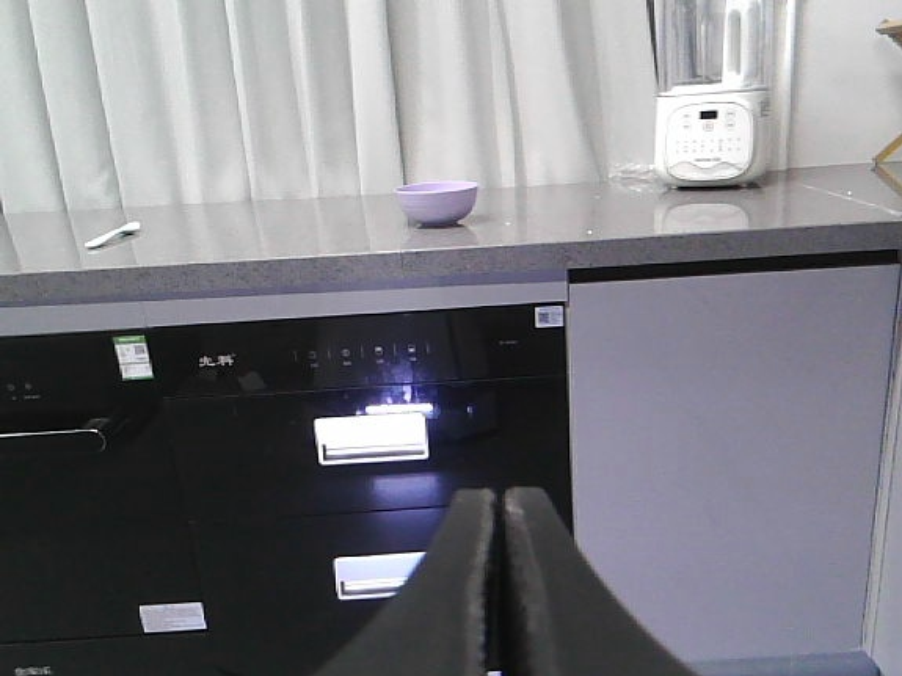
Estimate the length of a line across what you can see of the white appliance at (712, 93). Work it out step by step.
Real span ~ 18.7 cm
Endpoints: (659, 93), (769, 93)
Span in the image = 769 - 659 = 110 px
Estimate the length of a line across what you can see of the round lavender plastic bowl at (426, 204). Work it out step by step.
Real span ~ 11.0 cm
Endpoints: (401, 206), (473, 201)
Span in the image = sqrt((473 - 401)**2 + (206 - 201)**2) = 72 px
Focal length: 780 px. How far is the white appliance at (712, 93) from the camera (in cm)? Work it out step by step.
Depth = focal length * real span / span in the image = 780 * 18.7 / 110 = 132.6 cm
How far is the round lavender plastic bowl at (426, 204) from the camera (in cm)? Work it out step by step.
Depth = focal length * real span / span in the image = 780 * 11.0 / 72 = 119.2 cm
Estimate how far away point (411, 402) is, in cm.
113.8
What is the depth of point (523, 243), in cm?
105.2
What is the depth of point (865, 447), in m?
1.165
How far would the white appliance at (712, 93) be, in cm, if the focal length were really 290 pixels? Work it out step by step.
Depth = focal length * real span / span in the image = 290 * 18.7 / 110 = 49.3 cm
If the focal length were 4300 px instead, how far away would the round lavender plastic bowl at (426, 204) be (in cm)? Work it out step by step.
Depth = focal length * real span / span in the image = 4300 * 11.0 / 72 = 656.9 cm
